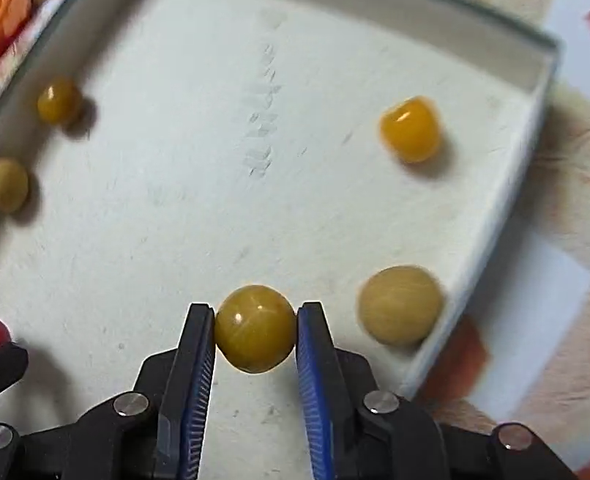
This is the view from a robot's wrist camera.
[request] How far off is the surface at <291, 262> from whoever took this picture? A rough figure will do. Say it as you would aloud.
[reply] sixteen centimetres
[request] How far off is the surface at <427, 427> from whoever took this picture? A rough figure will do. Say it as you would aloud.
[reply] seven centimetres
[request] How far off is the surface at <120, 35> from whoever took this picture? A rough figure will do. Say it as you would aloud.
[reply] twenty centimetres
